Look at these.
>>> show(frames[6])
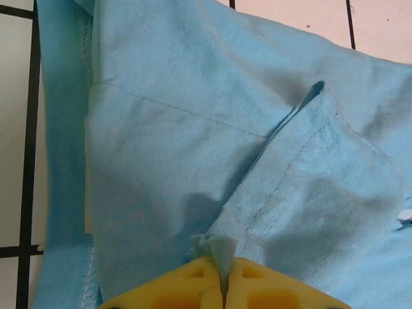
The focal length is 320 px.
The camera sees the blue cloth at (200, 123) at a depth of 0.150 metres.
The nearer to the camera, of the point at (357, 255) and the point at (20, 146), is the point at (20, 146).
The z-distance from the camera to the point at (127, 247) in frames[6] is 0.130 metres.
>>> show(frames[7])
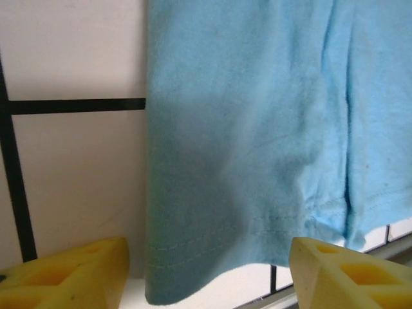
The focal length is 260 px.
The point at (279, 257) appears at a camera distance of 0.115 metres.
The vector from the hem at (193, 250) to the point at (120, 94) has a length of 0.061 metres.
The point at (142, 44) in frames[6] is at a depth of 0.141 metres.
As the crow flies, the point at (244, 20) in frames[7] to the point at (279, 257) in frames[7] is 0.101 metres.
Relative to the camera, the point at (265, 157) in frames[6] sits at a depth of 0.154 metres.
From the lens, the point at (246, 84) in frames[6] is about 0.158 metres away.
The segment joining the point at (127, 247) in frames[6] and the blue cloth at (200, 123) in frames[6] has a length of 0.063 metres.
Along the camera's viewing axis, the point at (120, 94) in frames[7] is 0.081 metres out.
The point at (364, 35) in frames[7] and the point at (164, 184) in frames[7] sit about 0.122 metres from each other.
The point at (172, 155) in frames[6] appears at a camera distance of 0.142 metres.
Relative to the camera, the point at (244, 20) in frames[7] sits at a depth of 0.095 metres.
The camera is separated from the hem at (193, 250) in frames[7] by 0.094 metres.
